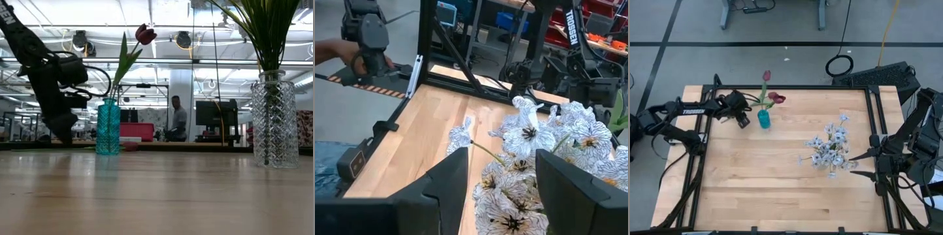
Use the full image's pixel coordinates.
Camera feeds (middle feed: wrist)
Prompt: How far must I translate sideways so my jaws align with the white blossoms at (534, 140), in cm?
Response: 2.4 right

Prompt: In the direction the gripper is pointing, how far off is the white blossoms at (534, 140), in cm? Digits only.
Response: 3.4

